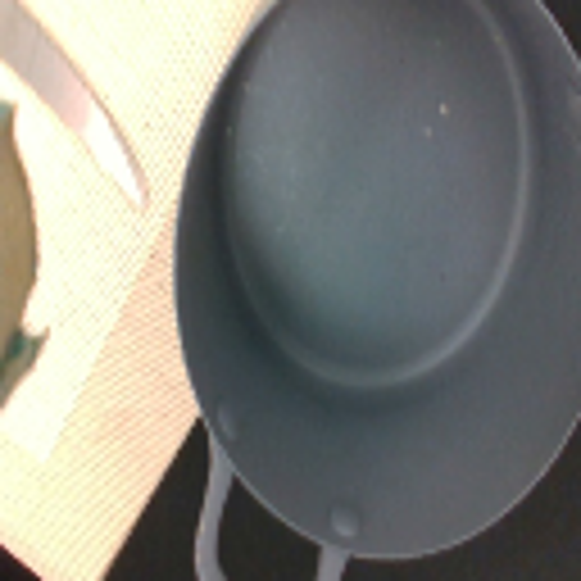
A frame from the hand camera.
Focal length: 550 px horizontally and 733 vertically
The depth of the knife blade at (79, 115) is 186mm.
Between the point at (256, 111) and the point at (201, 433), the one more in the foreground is the point at (256, 111).
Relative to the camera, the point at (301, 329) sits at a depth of 198mm.
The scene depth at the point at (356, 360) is 199mm.
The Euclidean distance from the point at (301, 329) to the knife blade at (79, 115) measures 93mm.
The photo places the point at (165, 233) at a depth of 197mm.
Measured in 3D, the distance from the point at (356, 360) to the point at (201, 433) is 68mm.
